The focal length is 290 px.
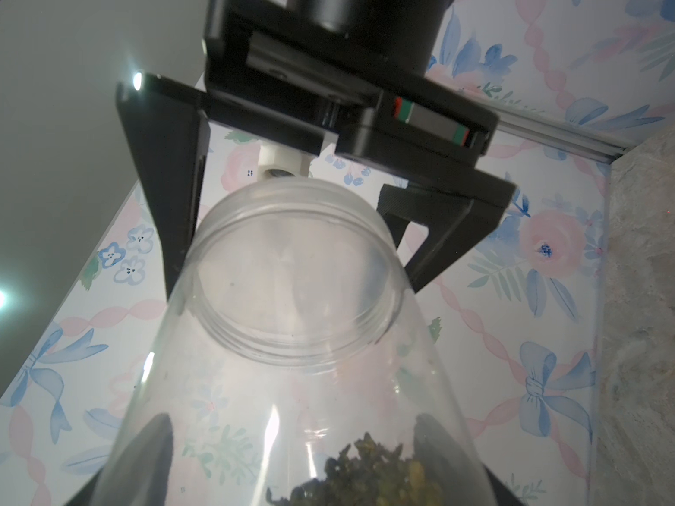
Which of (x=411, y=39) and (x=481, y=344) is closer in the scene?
(x=411, y=39)

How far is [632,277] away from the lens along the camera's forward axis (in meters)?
0.543

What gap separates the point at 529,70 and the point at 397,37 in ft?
2.330

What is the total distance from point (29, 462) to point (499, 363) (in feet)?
2.639

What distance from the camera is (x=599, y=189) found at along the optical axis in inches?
27.36

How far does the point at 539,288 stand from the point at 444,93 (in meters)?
0.628

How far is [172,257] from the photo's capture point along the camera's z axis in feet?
0.300

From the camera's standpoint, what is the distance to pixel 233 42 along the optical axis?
76mm

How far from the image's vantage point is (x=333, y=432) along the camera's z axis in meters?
0.056

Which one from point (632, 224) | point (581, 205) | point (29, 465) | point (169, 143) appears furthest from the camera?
point (581, 205)

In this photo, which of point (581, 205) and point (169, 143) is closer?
point (169, 143)

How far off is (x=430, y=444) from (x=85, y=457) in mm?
604

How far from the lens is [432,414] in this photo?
65 mm

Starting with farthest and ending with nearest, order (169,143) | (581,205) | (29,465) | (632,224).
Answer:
(581,205), (632,224), (29,465), (169,143)

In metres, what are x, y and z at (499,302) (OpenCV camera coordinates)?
(0.298, 0.088, 0.587)

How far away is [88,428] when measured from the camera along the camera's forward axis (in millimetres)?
427

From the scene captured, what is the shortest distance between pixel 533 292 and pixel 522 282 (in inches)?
0.97

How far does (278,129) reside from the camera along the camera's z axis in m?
0.118

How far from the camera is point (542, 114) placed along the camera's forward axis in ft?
2.329

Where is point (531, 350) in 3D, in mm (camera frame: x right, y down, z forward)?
(341, 165, 561)

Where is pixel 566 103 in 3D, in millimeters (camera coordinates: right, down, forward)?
(468, -290, 676)

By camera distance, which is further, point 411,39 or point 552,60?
point 552,60
